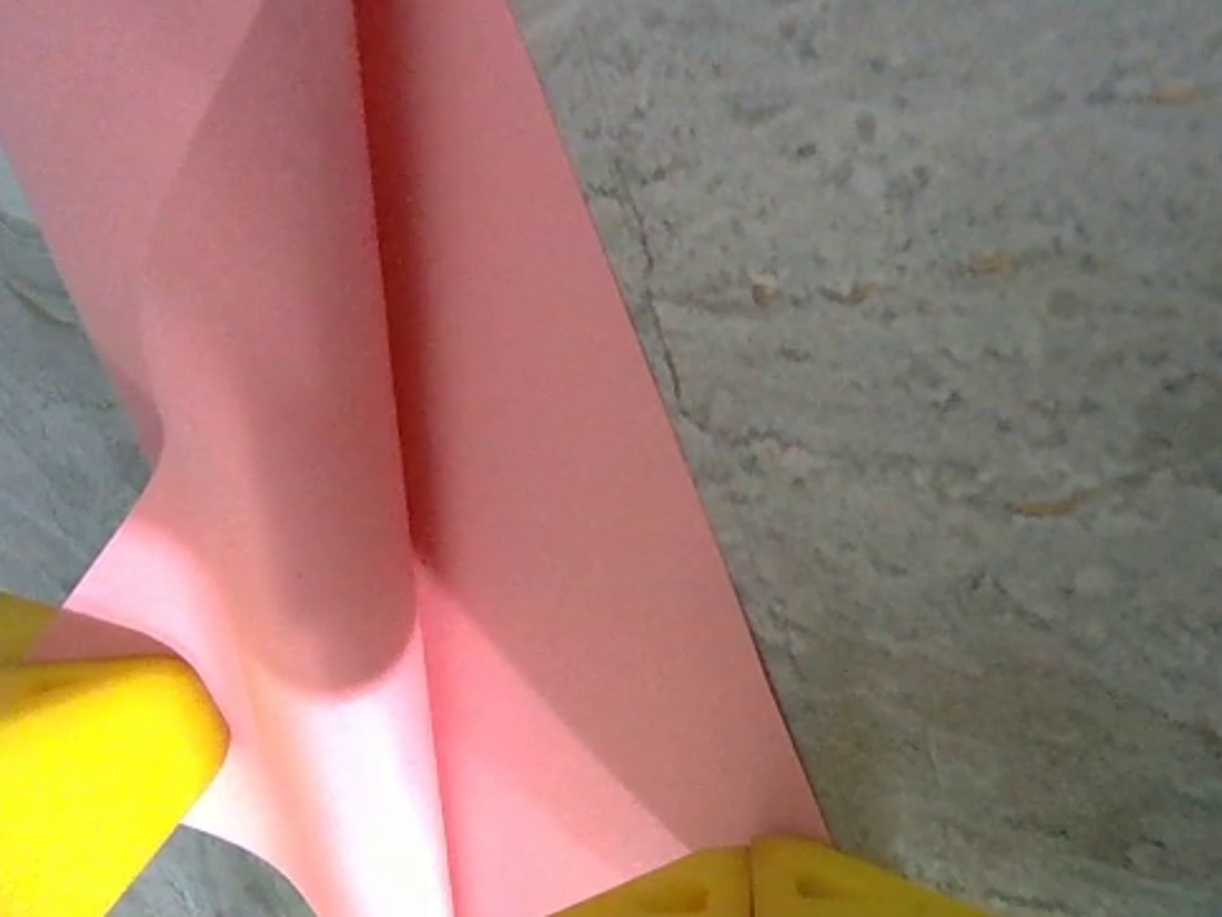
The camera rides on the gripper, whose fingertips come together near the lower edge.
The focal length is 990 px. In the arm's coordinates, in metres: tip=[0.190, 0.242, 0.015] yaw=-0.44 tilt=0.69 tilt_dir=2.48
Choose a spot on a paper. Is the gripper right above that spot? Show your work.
Paper: at (539, 544)
Spot straight below the gripper: (768, 880)
Gap right in the image ≈ -0.025 m
Gap up in the image ≈ 0.031 m
Image right, in the arm's axes = (cos(yaw), sin(yaw)) = (cos(-0.44), sin(-0.44)) = (0.905, -0.426)
Image up, in the arm's axes = (-sin(yaw), cos(yaw)) = (0.426, 0.905)
Move = gap right * image right + gap up * image up = -0.025 * (0.905, -0.426) + 0.031 * (0.426, 0.905) = (-0.009, 0.039) m
New position = tip + move = (0.190, 0.242) + (-0.009, 0.039) = (0.181, 0.281) m
Length of the move = sqrt((-0.009)^2 + 0.039^2) = 0.040 m
Lined up (within 0.02 m)? 0.040 >= 0.02, so no
